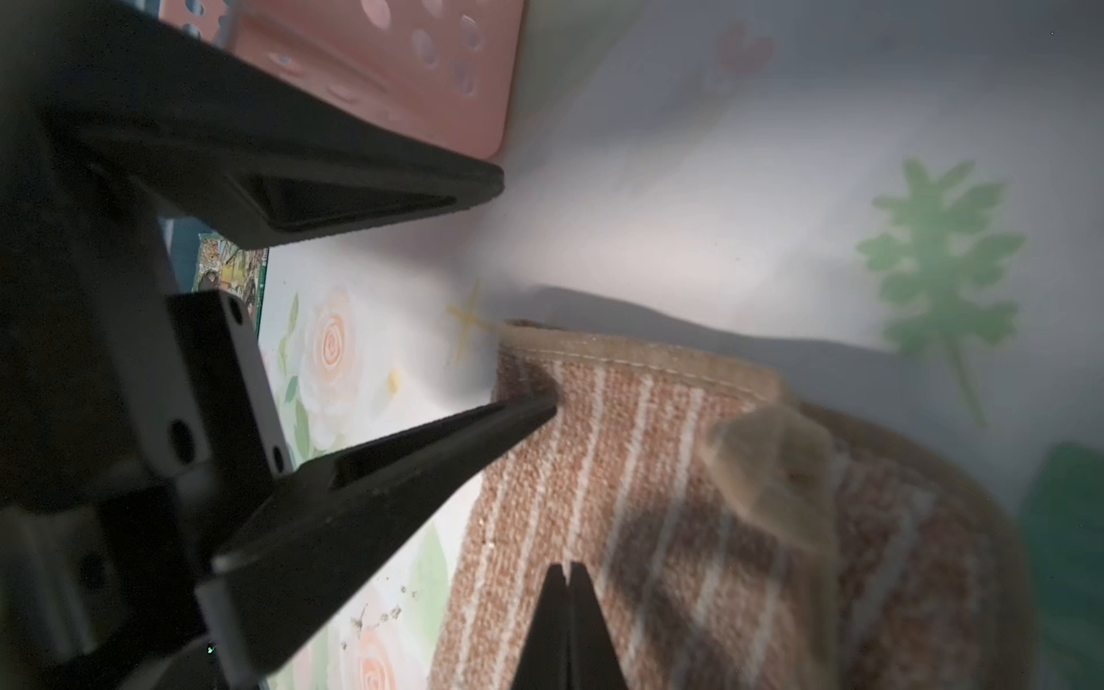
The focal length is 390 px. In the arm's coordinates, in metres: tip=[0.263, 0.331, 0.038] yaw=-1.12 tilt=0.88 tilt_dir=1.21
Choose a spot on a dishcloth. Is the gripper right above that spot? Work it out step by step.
Dishcloth: pixel (656, 467)
Spot straight below the gripper: (599, 554)
Gap right in the image: about 0.019 m
Gap up in the image: about 0.024 m
Image right, in the arm's axes = (cos(yaw), sin(yaw)) = (cos(-1.12), sin(-1.12)) = (0.436, -0.900)
Image up, in the arm's axes = (-sin(yaw), cos(yaw)) = (0.900, 0.436)
Move = gap right * image right + gap up * image up = 0.019 * (0.436, -0.900) + 0.024 * (0.900, 0.436) = (0.030, -0.007) m
New position = tip + move = (0.263, 0.331) + (0.030, -0.007) = (0.293, 0.324) m
Distance to move = sqrt(0.030^2 + (-0.007)^2) = 0.031 m
Lined up (within 0.02 m)? 0.031 >= 0.02, so no
